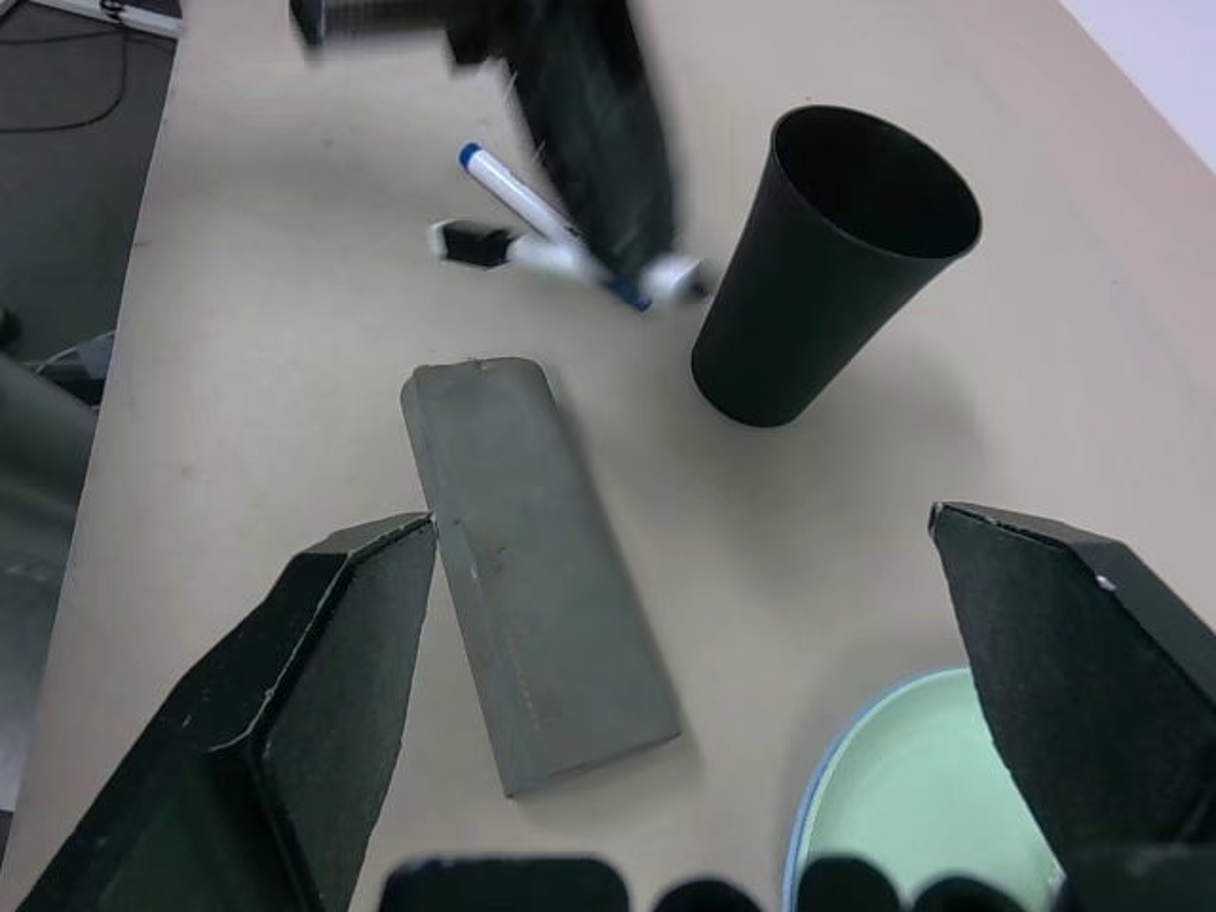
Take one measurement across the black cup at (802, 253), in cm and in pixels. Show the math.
Physical span ≈ 12.1 cm
Opposite edges: (692, 359), (920, 141)
Apparent span = √((920 − 692)² + (359 − 141)²) = 315 px
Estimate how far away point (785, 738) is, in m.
0.258
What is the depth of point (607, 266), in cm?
18.4
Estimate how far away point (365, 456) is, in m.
0.280
